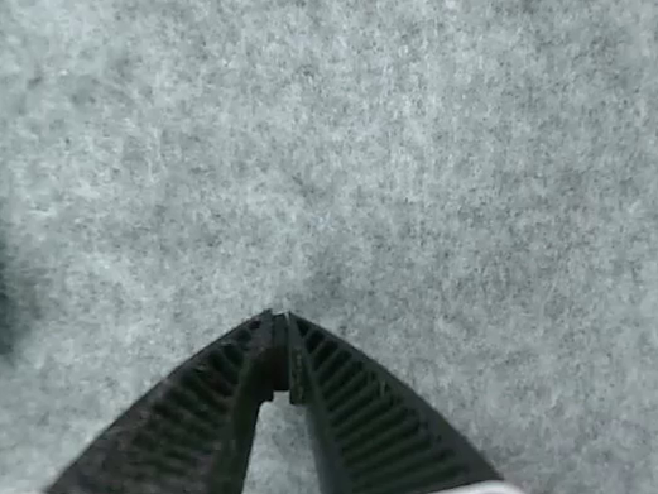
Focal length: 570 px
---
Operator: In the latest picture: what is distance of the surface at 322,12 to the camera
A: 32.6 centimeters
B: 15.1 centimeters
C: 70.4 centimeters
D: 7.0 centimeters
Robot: B
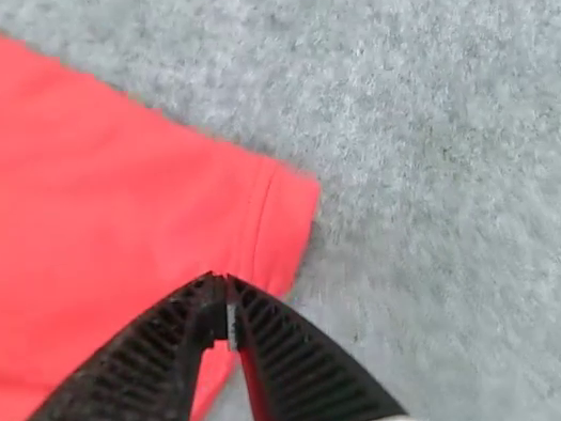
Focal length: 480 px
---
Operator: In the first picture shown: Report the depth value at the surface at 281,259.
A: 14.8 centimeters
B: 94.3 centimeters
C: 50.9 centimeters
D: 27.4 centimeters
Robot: A
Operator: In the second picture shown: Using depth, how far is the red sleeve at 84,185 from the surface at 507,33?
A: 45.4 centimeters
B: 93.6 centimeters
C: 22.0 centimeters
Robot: C
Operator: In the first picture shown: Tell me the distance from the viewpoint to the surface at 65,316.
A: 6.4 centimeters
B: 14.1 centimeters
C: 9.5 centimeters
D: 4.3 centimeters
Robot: B
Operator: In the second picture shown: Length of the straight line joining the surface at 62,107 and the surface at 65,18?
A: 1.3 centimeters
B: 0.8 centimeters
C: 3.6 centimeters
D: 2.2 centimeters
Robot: C
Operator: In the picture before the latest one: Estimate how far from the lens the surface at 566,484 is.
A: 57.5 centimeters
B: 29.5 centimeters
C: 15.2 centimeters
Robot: C
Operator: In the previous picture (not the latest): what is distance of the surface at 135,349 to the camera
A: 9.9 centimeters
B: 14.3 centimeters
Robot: B
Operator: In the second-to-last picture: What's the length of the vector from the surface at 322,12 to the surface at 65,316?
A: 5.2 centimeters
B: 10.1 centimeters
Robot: B
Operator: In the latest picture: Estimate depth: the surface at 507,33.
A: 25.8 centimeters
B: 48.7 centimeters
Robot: A
